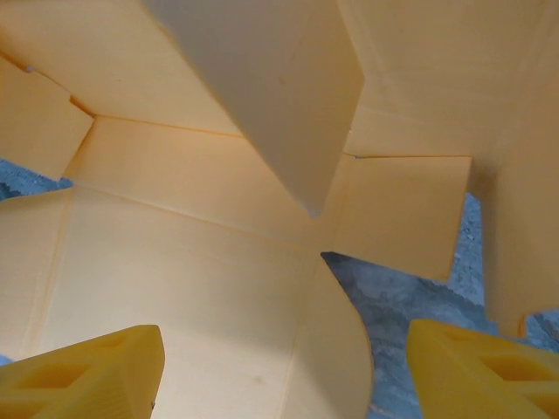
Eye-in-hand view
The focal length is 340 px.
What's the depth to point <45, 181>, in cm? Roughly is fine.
around 23 cm
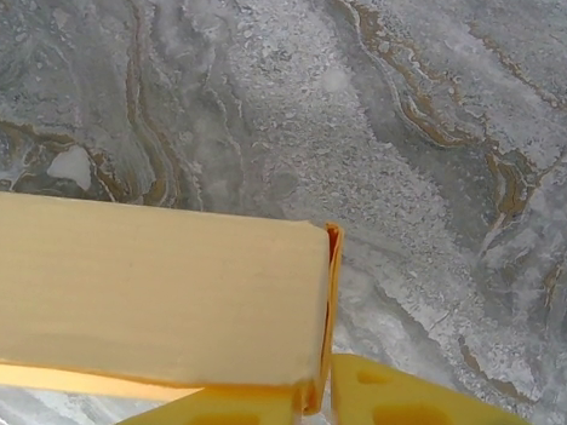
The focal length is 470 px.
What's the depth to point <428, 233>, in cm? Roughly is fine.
around 21 cm
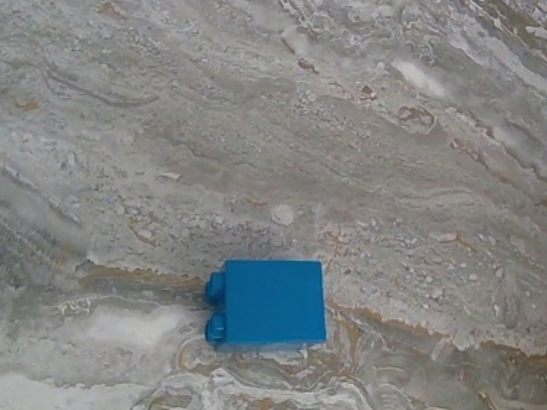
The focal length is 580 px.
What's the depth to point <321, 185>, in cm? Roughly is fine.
around 28 cm
